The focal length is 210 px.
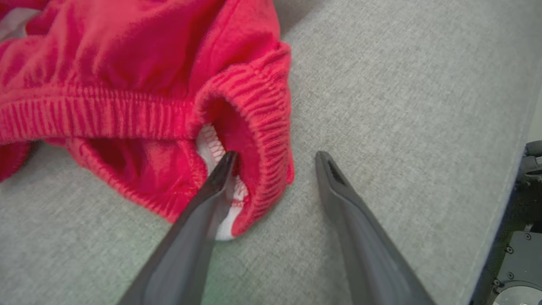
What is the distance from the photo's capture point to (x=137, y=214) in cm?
9.3

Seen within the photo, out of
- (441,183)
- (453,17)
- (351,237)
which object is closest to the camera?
(351,237)

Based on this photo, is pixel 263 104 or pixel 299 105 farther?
pixel 299 105

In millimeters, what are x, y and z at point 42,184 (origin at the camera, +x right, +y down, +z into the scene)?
(-115, 16, 99)

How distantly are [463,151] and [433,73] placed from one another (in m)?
0.045

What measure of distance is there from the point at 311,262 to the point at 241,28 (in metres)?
0.101

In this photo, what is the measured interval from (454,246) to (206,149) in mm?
123

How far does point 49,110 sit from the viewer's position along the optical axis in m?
0.075

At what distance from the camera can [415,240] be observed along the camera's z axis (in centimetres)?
9.2

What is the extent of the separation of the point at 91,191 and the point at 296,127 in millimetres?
104

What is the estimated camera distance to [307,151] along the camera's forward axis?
103 millimetres

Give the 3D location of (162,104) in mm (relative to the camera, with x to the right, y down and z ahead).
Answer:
(-48, -22, 92)

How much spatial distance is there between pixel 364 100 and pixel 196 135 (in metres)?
0.088

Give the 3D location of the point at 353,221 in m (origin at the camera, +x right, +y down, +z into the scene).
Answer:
(0.028, 0.023, 0.071)

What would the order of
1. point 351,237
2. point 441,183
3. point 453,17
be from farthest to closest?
1. point 453,17
2. point 441,183
3. point 351,237

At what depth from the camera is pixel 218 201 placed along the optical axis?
7.8cm

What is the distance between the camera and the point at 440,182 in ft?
0.322

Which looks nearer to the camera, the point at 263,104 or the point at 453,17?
the point at 263,104

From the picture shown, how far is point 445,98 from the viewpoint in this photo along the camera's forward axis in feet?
0.355

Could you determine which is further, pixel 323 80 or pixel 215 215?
pixel 323 80

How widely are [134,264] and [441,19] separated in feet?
0.687

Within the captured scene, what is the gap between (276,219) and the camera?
0.094 metres

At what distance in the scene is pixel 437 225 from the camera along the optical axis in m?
0.093
